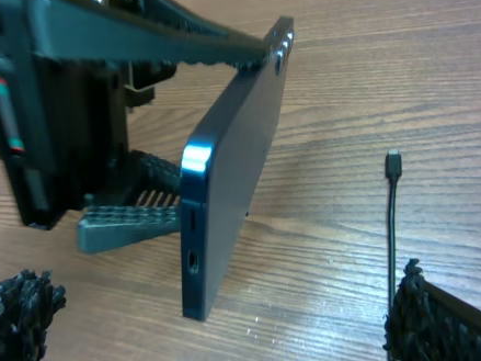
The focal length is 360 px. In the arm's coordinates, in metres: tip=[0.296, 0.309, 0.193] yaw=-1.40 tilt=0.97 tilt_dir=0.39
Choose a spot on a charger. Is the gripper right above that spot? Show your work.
Charger: pixel (392, 224)
Going straight down, the gripper lands at: (305, 336)
Error right in the picture: about 0.076 m
Error up in the picture: about 0.078 m
Picture right, in the arm's axes = (cos(yaw), sin(yaw)) = (cos(-1.40), sin(-1.40)) = (0.170, -0.985)
Picture up, in the arm's axes = (-sin(yaw), cos(yaw)) = (0.985, 0.170)
Move = error right * picture right + error up * picture up = 0.076 * (0.170, -0.985) + 0.078 * (0.985, 0.170) = (0.090, -0.062) m
Goal = tip + move = (0.296, 0.309) + (0.090, -0.062) = (0.386, 0.247) m
Distance to move = sqrt(0.090^2 + (-0.062)^2) = 0.109 m
Lined up (within 0.02 m)? 0.109 >= 0.02, so no
